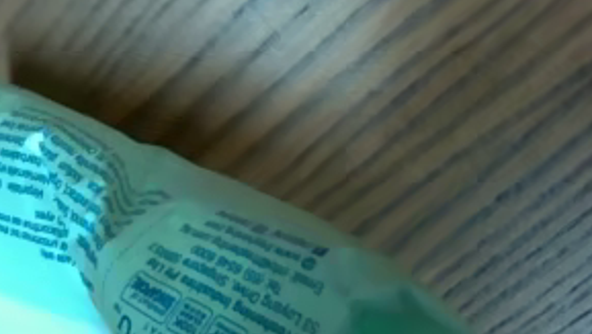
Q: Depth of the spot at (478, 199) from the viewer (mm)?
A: 163 millimeters
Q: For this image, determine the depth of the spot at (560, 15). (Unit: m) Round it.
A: 0.15 meters
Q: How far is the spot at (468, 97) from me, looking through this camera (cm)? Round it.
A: 16 centimeters
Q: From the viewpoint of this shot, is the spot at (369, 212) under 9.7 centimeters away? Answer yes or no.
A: No
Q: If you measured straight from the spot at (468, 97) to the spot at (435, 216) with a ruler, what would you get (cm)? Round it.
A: 3 centimeters
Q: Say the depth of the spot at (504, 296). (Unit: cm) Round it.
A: 17 centimeters
